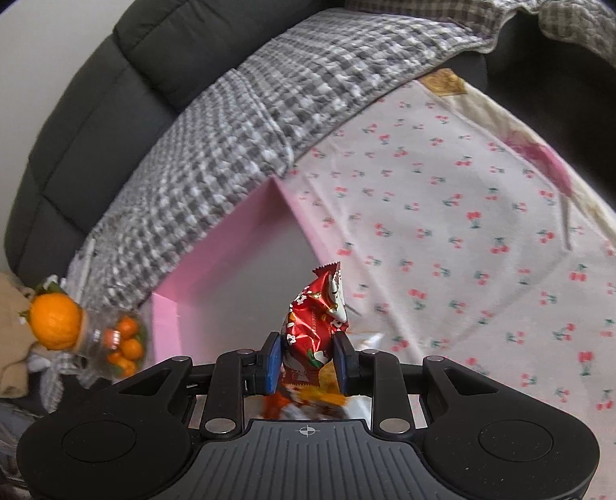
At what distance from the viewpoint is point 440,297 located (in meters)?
0.220

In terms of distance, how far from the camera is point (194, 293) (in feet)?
1.343

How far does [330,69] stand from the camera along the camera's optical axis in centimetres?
36.7

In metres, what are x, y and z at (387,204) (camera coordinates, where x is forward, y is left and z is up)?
(0.292, -0.080, 0.046)

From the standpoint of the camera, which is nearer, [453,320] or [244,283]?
[453,320]

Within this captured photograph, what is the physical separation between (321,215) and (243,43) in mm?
611

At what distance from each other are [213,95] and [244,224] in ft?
1.494

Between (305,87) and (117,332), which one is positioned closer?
(305,87)

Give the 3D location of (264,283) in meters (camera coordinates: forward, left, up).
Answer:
(0.338, 0.049, -0.038)

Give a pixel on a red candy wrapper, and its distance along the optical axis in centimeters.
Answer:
(316, 322), 12.7 centimeters

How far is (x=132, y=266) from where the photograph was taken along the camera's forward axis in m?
0.463

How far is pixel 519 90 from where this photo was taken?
347 millimetres

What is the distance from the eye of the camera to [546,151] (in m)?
0.204

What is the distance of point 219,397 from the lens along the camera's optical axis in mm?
66

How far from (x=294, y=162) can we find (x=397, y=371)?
0.349m

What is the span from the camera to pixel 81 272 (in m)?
0.719

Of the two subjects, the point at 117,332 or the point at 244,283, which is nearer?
the point at 244,283

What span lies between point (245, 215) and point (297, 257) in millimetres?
97
